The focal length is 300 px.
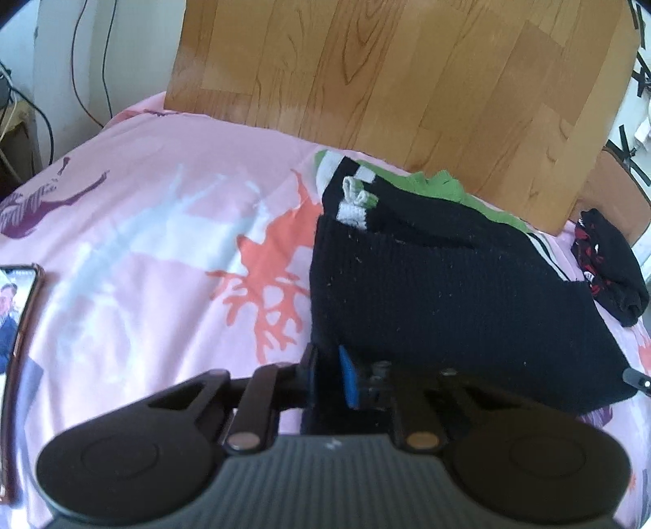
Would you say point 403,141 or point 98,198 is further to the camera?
point 403,141

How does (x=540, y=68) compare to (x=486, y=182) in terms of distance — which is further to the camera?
(x=486, y=182)

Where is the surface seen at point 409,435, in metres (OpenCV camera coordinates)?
(0.017, 0.035, 0.059)

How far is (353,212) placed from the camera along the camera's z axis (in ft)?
0.812

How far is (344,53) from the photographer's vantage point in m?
0.343

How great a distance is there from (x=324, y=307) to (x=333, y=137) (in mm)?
351

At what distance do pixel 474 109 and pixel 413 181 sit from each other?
0.571 feet

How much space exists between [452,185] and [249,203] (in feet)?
0.849

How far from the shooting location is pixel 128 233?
7.38 inches

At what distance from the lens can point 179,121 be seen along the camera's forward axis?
0.353 meters

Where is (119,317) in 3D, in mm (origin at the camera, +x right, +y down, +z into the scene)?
(-126, 24, 143)

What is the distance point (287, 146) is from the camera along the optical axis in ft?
1.238

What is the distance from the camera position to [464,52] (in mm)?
315

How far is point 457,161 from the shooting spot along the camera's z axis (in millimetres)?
444

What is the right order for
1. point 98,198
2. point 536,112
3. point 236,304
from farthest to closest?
1. point 536,112
2. point 98,198
3. point 236,304

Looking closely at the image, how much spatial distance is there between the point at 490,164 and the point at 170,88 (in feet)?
1.774

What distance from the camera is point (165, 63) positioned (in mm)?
338

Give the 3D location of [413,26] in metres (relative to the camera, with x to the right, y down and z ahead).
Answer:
(0.113, -0.350, 0.300)

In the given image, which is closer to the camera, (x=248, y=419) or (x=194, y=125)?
(x=248, y=419)

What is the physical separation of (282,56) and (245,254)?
0.334 m

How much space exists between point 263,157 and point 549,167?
1.582 feet

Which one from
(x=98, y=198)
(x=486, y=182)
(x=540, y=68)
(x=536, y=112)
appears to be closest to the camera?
(x=98, y=198)

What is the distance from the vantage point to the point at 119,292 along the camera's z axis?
154 mm
